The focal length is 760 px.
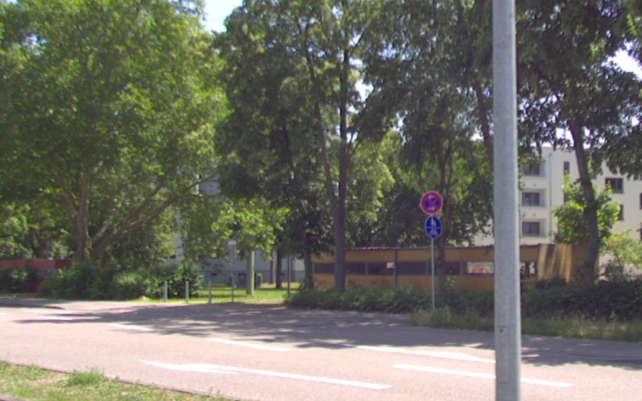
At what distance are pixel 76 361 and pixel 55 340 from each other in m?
4.98

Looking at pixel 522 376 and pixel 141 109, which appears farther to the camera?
pixel 141 109

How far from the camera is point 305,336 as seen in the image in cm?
1838

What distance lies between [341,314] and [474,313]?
18.1 feet

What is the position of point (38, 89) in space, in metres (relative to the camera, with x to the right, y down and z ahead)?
(-12.98, -4.97, 37.14)

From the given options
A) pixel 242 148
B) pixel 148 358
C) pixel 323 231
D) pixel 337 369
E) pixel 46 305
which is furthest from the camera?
pixel 46 305

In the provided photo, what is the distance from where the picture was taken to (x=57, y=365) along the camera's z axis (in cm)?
1232

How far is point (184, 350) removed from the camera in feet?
48.9

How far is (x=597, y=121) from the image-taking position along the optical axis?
20515mm

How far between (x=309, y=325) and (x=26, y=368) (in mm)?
10568

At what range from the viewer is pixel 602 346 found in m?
14.4

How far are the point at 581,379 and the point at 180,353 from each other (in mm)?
7459

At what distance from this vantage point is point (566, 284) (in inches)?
900

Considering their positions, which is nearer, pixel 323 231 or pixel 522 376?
pixel 522 376

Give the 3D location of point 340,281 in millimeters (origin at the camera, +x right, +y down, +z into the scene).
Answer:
(767, 2945, 28227)

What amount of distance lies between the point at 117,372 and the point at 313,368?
2.86 m

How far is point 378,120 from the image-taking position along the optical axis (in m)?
24.8

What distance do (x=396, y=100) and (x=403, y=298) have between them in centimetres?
644

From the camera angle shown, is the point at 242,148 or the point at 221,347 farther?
the point at 242,148

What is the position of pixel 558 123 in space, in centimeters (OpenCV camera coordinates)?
(674, -211, 2093)

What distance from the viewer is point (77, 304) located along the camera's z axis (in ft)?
127

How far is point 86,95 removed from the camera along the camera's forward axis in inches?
1470

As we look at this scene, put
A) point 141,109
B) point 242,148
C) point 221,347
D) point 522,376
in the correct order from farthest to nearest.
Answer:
point 141,109, point 242,148, point 221,347, point 522,376
